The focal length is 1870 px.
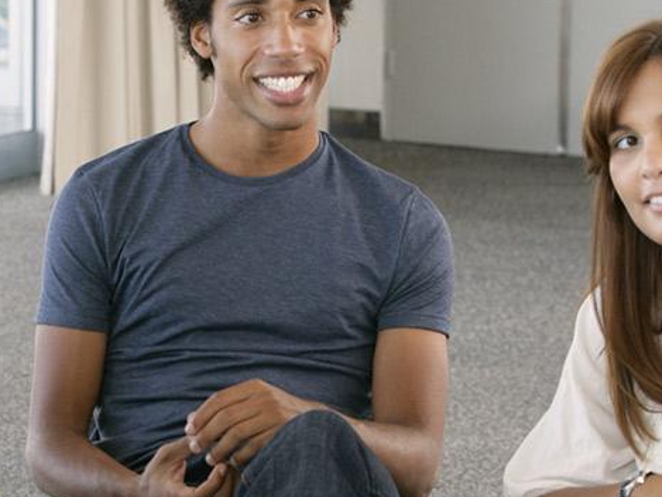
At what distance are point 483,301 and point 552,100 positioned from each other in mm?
3805

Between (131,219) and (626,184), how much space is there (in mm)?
662

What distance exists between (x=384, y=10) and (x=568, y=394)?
24.7 ft

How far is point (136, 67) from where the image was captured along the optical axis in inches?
296

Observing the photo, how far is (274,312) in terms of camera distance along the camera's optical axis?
238 centimetres

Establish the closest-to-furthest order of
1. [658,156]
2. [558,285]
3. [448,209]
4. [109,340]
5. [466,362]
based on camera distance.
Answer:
[658,156] < [109,340] < [466,362] < [558,285] < [448,209]

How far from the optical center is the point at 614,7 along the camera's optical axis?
9052 millimetres

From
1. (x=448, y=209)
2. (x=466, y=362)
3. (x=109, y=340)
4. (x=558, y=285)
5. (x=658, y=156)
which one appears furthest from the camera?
(x=448, y=209)

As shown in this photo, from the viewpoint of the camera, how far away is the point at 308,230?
241 centimetres

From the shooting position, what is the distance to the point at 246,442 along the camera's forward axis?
2147mm

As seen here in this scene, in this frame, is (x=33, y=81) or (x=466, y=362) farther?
(x=33, y=81)

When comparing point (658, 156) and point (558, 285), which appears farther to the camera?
point (558, 285)

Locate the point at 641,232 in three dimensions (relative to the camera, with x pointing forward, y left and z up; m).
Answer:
(2.20, -0.36, 0.02)

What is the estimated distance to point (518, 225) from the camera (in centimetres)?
704

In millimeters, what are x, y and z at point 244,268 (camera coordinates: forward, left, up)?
(2390, 110, -26)

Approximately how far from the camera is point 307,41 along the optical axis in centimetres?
248

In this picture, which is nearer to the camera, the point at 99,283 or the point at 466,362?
the point at 99,283

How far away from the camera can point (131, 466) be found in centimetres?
238

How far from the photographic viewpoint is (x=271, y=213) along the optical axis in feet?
7.90

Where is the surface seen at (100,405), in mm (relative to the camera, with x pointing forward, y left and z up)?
(2456, 303, -208)

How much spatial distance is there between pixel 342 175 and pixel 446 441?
1.66 m

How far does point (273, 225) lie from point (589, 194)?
18.3 ft

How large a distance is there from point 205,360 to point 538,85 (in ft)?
23.1
